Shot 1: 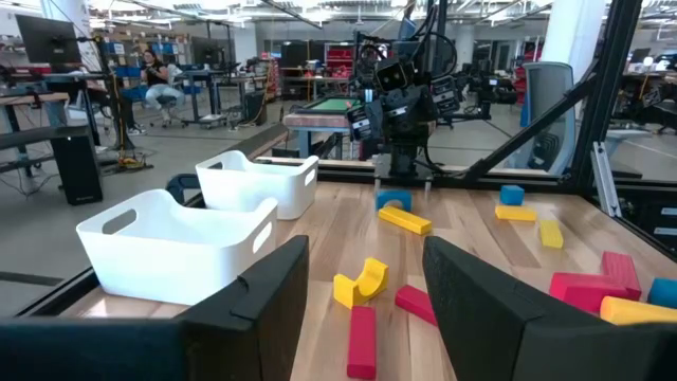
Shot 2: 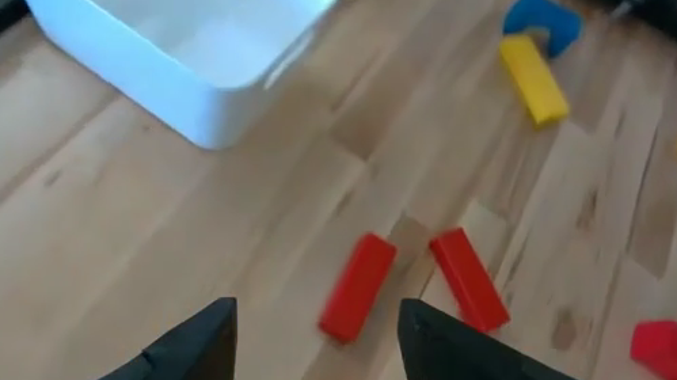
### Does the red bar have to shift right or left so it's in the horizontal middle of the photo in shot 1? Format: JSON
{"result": "left"}

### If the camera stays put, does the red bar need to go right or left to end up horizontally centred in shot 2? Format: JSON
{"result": "left"}

